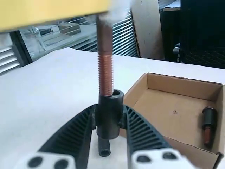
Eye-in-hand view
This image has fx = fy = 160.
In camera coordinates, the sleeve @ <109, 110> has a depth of 12.0cm.
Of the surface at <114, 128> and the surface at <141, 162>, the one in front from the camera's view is the surface at <141, 162>.
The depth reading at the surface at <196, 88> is 30.8cm.
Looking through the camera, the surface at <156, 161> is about 7.3cm away.
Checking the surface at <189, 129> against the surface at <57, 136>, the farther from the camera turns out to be the surface at <189, 129>.
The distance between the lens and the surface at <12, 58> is 63.8cm.
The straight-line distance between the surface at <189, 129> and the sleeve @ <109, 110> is 19.8cm.
